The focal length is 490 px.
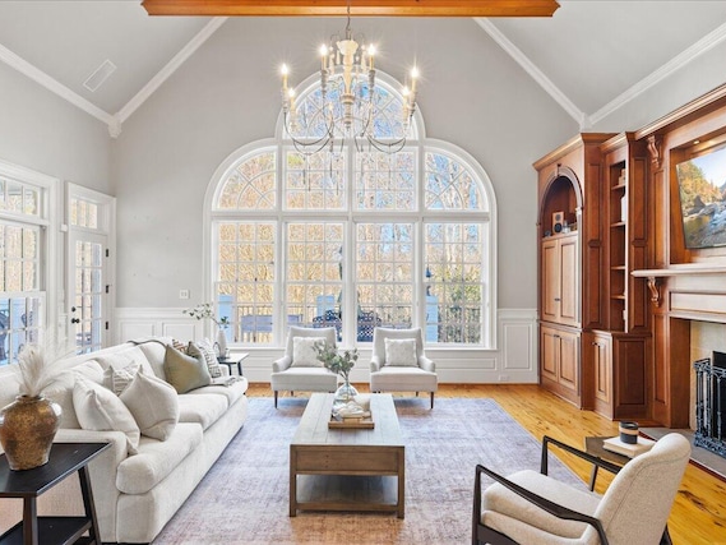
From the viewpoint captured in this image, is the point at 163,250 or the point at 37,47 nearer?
the point at 37,47

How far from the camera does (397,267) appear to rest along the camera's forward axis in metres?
6.94

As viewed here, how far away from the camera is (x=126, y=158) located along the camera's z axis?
6777mm

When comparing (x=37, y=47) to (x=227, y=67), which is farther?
(x=227, y=67)

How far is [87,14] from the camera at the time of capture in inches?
194

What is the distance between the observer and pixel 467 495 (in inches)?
129

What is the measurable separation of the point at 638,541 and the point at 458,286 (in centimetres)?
511

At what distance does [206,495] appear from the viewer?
320 centimetres

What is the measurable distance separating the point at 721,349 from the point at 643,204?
5.07ft

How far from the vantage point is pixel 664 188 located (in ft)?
15.8

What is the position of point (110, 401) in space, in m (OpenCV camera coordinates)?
(-1.40, 0.71, 2.69)

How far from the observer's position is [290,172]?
688cm

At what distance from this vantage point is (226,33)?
6.72 metres

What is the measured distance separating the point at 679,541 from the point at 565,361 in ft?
10.9

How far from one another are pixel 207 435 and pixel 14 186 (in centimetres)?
352

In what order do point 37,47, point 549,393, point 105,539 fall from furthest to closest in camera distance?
1. point 549,393
2. point 37,47
3. point 105,539

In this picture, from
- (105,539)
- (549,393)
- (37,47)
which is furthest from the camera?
(549,393)

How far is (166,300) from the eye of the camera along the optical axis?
6785 millimetres

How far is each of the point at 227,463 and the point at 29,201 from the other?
372 cm

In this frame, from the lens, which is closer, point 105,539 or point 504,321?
point 105,539

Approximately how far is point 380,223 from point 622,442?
4681 mm

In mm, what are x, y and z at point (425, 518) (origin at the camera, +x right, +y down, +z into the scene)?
(372, 1469, 2946)

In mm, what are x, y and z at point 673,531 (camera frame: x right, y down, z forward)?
(1774, 1483, 2860)
